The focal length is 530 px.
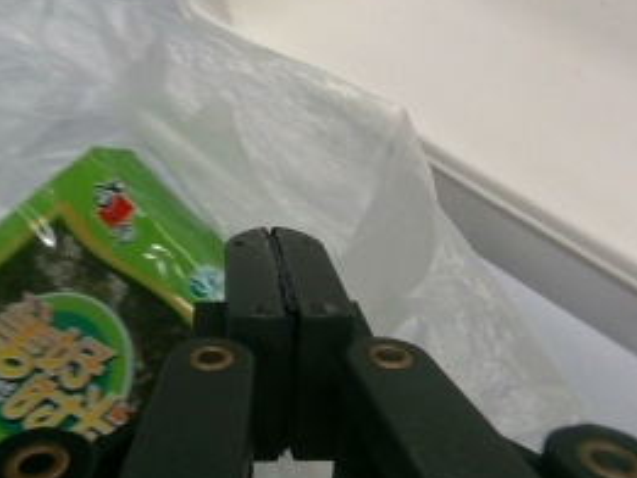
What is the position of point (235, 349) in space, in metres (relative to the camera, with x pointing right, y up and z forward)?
(-0.012, -0.016, 0.074)

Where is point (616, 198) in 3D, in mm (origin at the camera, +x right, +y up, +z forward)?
(106, 14, 210)

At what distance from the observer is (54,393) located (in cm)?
13.9

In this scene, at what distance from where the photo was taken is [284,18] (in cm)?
25.6

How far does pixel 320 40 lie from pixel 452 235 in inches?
4.58

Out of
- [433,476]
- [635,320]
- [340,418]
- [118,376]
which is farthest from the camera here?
[635,320]

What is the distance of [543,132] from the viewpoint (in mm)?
225

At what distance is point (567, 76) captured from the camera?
0.242 meters

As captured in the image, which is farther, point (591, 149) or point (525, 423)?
point (591, 149)

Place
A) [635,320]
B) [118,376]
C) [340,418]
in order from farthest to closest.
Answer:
[635,320] > [118,376] > [340,418]

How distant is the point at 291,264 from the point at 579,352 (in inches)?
4.87

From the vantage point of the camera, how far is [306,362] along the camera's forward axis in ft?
0.263

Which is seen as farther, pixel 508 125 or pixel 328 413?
pixel 508 125

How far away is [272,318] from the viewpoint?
0.259 ft

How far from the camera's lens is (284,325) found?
0.079 metres

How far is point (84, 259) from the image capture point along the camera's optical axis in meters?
0.159

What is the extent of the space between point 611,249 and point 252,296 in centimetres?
15.8

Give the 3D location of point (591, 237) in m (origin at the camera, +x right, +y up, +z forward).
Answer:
(0.092, 0.000, 0.197)

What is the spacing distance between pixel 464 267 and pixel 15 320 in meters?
0.146

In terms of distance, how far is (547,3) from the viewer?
26.5cm

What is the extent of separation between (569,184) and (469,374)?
8.8 cm

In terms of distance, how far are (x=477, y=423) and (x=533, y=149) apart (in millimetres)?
178

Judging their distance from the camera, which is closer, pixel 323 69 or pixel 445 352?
pixel 445 352
